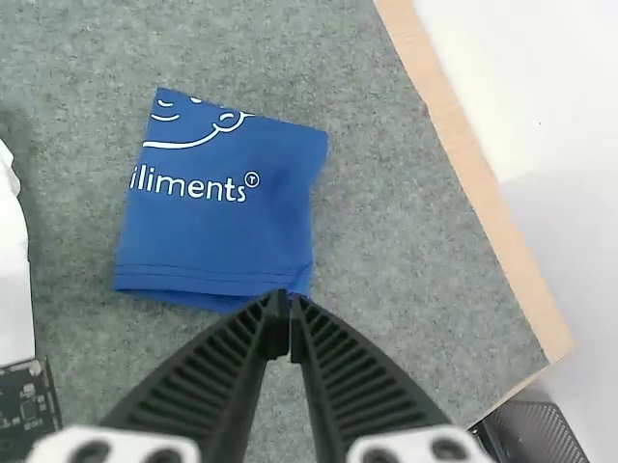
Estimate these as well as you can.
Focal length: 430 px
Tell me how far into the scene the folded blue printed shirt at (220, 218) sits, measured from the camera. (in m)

approximately 0.314m

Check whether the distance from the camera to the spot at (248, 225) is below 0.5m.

yes

